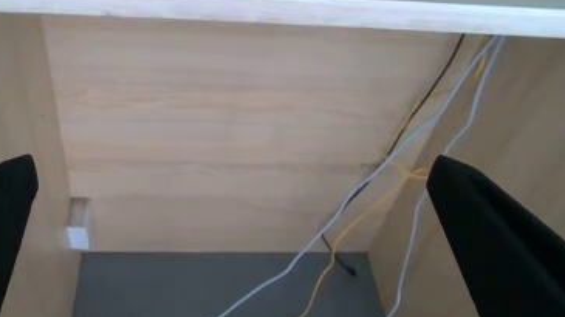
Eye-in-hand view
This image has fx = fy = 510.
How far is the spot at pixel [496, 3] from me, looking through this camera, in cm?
30.5 cm
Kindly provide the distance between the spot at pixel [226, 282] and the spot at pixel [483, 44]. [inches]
28.2 in
